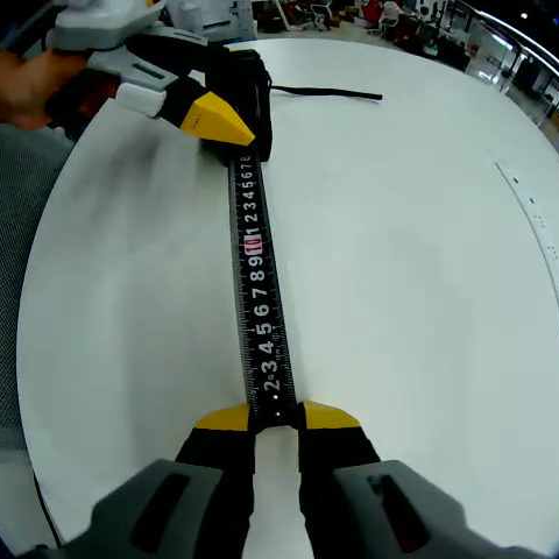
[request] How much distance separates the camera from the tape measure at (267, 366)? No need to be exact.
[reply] 4in
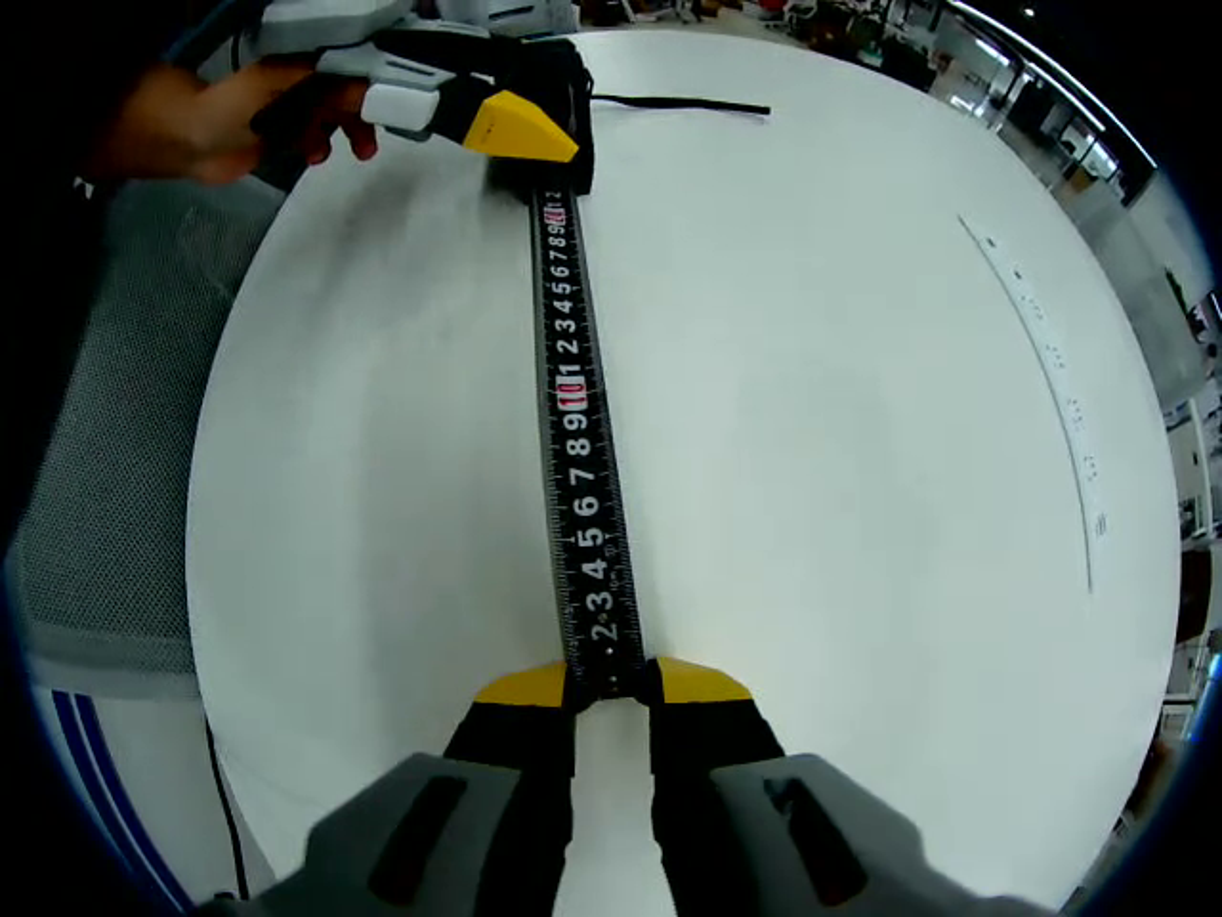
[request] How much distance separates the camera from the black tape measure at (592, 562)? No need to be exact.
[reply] 4in
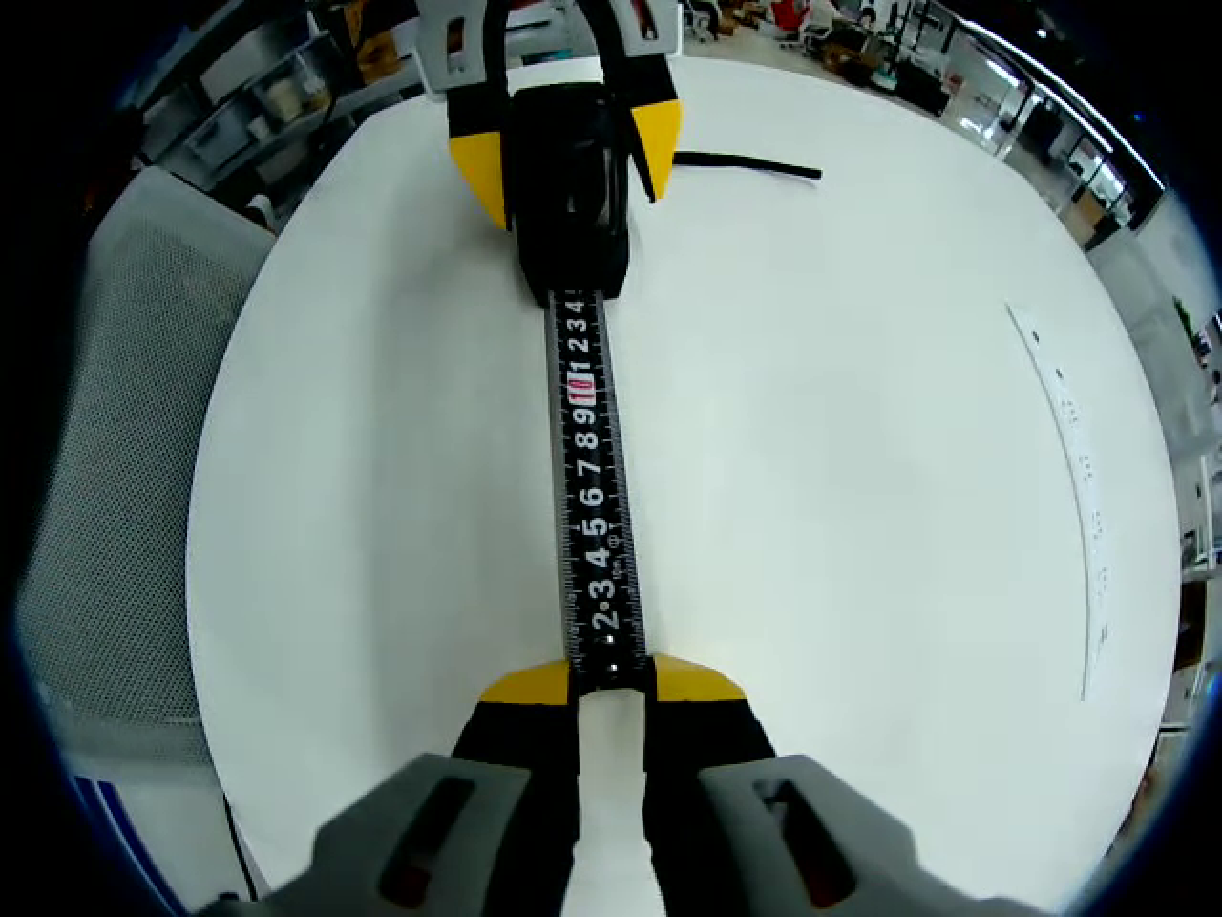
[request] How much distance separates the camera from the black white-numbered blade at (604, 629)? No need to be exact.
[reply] 4in
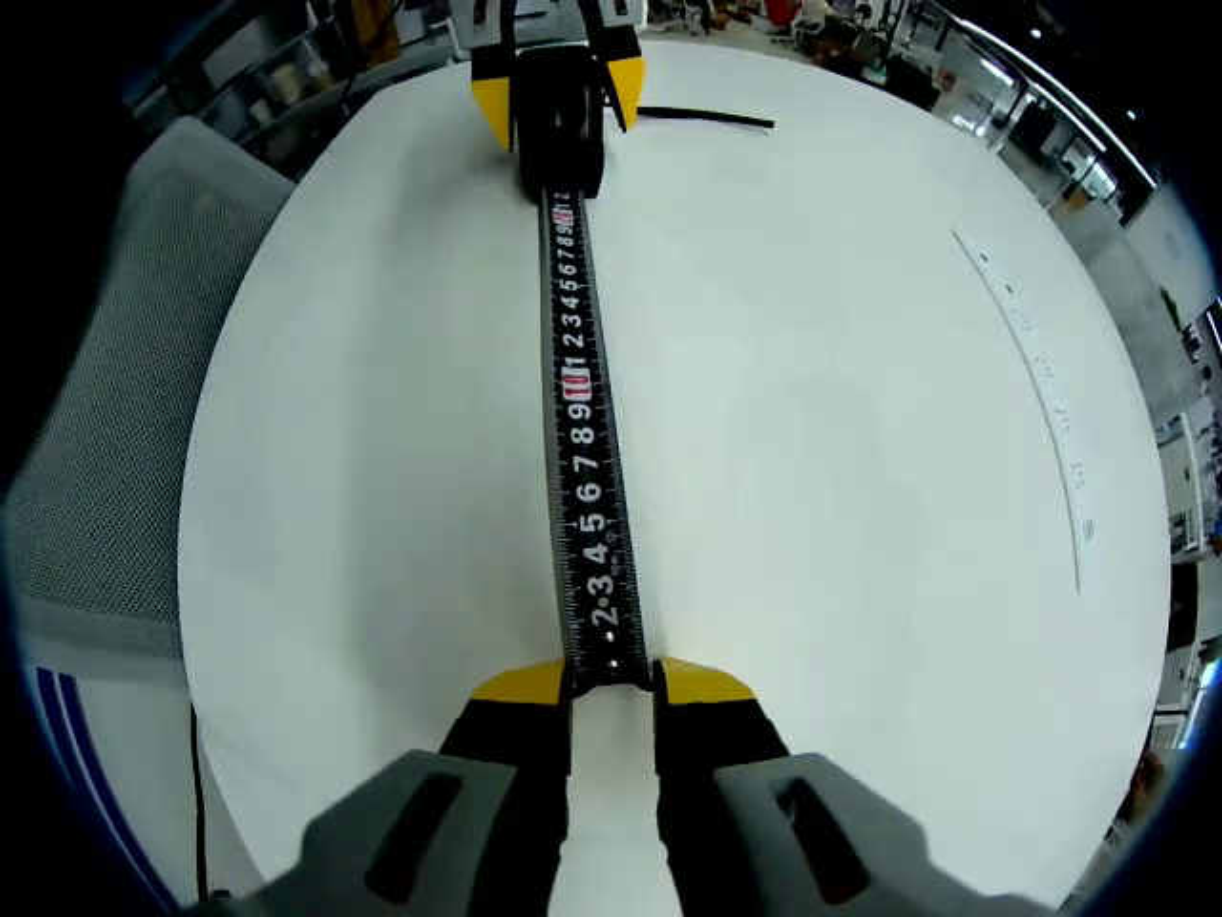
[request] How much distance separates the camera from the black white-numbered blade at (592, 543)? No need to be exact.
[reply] 5in
